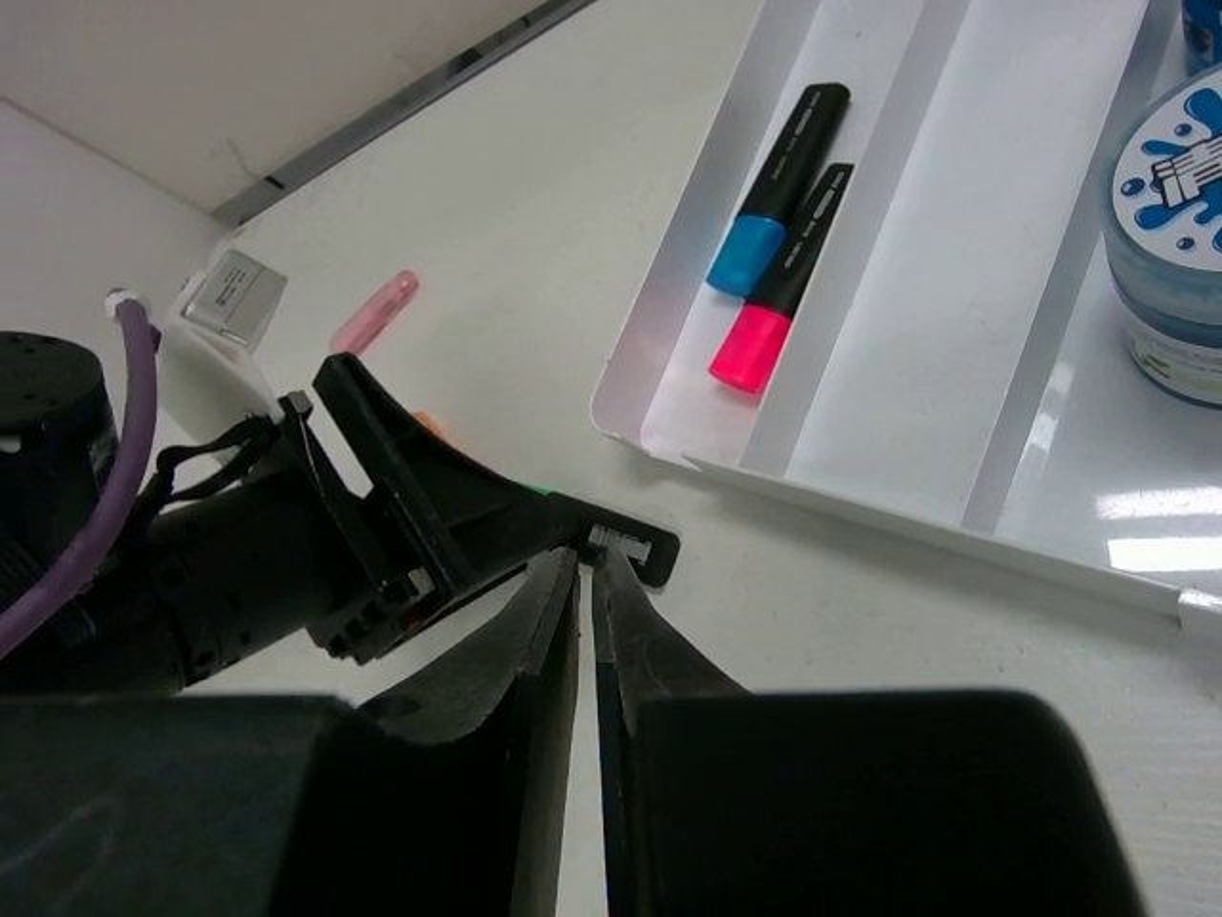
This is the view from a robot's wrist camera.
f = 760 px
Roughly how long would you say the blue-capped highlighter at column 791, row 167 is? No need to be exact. Maybe 10 cm.
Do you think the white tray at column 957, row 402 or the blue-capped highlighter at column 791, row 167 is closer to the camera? I'd say the white tray.
